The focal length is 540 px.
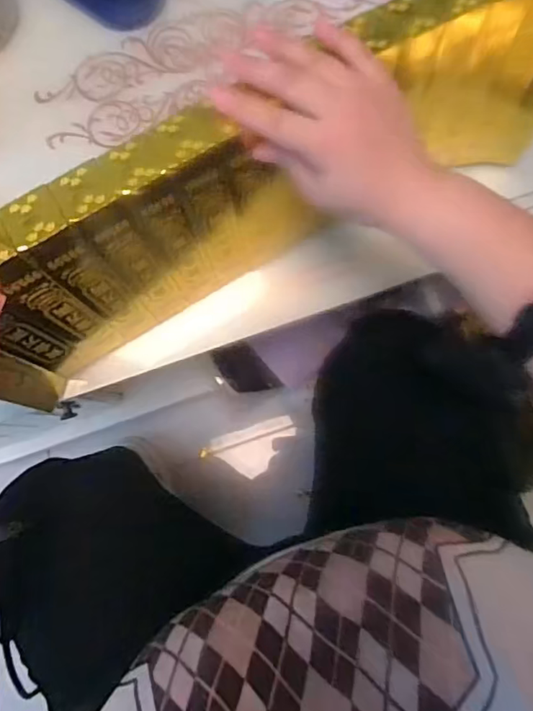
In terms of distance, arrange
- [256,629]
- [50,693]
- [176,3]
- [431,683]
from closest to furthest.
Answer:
[431,683], [256,629], [50,693], [176,3]

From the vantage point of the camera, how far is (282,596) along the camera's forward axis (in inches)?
12.33

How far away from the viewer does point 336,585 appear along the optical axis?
0.307m

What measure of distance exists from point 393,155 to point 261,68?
0.101m

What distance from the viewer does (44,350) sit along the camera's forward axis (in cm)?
44.7

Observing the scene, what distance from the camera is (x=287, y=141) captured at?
31.4 centimetres

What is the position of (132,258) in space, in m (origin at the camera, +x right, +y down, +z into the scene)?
(-0.099, -0.074, 0.392)

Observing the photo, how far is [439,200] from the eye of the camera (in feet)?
1.064

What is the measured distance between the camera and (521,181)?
1.831 ft

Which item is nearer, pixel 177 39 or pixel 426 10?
pixel 426 10

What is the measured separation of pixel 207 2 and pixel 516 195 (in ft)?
1.338

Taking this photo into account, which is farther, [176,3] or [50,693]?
[176,3]

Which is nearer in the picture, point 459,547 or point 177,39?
point 459,547

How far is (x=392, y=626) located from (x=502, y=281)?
20.0cm

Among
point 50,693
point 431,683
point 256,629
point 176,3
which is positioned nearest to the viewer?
point 431,683

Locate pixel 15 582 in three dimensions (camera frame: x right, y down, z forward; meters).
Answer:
(-0.227, 0.201, 0.514)

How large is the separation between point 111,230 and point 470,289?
9.23 inches

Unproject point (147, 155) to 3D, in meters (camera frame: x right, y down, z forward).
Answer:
(-0.075, -0.127, 0.325)

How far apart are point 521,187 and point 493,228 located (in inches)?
11.70

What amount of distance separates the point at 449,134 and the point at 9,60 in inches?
19.06

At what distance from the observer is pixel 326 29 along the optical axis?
31.3 centimetres

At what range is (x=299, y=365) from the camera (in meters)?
0.797

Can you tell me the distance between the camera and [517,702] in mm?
232
